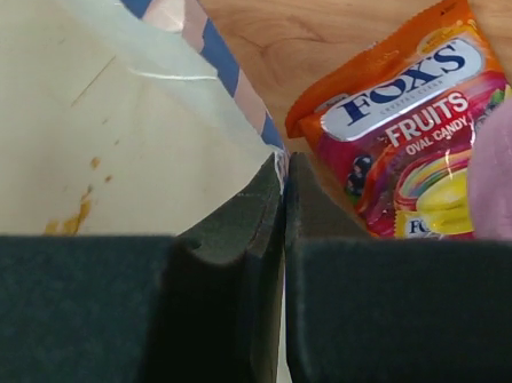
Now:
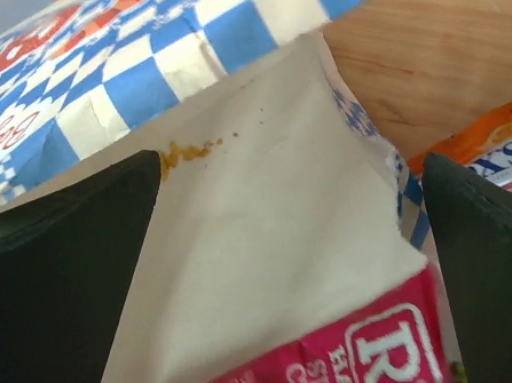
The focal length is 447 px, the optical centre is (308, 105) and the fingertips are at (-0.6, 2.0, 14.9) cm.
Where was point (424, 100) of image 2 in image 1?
[342, 12]
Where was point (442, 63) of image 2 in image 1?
out of view
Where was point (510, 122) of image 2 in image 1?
[441, 28]
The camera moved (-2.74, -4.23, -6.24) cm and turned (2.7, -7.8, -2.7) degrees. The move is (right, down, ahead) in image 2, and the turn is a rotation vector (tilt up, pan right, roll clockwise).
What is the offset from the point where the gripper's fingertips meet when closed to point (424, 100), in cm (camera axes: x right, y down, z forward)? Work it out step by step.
In image 1: (342, 12)
Lens distortion: small
Corrected for the turn = (342, 12) rotated by (-2.7, 7.8, 2.7) degrees = (408, 35)
Shift in y = 35 − 100 = -65 px
Pixels from centre = 35 − 105 = -70 px
Depth = (focal length × move down − pixels from centre × move ahead) / shift = (447 × (-4.23) − (-70) × (-6.24)) / (-65) = (-1890.81 − 436.8) / (-65) = -2327.61 / (-65) = 35.8 cm
Right of the camera = (x − centre x) × depth / focal length = (424 − 308) × 35.8 / 447 = 9.3 cm
Down from the camera = (y − centre y) × depth / focal length = (100 − 105) × 35.8 / 447 = -0.4 cm
From the fingertips = (right, down, depth) − fingertips = (9.3, -0.4, 35.8) − (-0.6, 2.0, 14.9) = (9.9, -2.4, 20.9) cm
Would the fingertips close on that exact spot? no
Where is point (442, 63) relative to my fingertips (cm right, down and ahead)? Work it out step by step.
In image 1: out of view, so can't triangulate
Depth ≈ 36.8 cm
Right of the camera = (x − centre x) × depth / focal length = (442 − 308) × 36.8 / 447 = 11.0 cm
Down from the camera = (y − centre y) × depth / focal length = (63 − 105) × 36.8 / 447 = -3.5 cm
From the fingertips = (right, down, depth) − fingertips = (11.0, -3.5, 36.8) − (-0.6, 2.0, 14.9) = (11.6, -5.5, 21.9) cm
Would the fingertips close on that exact spot? no
